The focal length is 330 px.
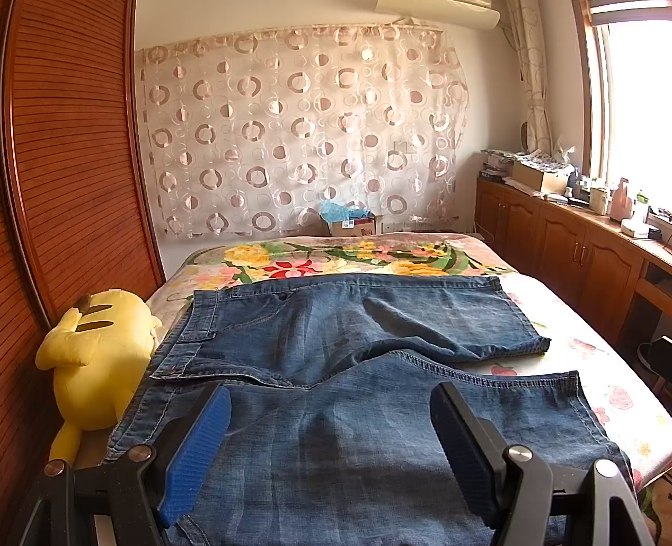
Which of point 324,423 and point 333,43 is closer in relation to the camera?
point 324,423

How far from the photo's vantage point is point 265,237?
2264 mm

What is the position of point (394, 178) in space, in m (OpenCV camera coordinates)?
(0.406, -0.665, 2.219)

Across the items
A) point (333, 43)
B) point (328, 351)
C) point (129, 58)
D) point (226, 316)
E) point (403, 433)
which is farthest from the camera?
point (333, 43)

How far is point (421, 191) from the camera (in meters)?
2.244

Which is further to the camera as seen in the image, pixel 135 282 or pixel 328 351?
pixel 135 282

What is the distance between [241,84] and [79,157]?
1431 millimetres

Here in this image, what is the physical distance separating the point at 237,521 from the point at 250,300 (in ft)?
1.232

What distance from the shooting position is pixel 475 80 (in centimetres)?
197.2

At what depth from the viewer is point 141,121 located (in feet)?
5.946

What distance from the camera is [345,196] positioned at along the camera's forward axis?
2.251m

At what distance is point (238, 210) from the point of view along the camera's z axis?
7.123ft

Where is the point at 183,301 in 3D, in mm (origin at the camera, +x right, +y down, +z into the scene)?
(-501, 87, 996)

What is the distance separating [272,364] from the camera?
1.273 ft

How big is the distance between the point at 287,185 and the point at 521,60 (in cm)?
196.9

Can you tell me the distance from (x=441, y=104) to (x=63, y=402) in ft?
8.147

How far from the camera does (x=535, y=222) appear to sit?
1690 mm

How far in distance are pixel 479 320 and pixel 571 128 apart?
6.658ft

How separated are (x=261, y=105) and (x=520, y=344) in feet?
6.856

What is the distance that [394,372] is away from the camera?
0.321m

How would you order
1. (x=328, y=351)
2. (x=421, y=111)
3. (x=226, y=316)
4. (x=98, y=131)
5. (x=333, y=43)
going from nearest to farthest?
1. (x=328, y=351)
2. (x=226, y=316)
3. (x=98, y=131)
4. (x=333, y=43)
5. (x=421, y=111)

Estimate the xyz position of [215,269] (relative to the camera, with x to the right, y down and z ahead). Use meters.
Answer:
(-0.498, -0.023, 1.303)

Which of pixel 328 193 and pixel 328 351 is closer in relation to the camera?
pixel 328 351
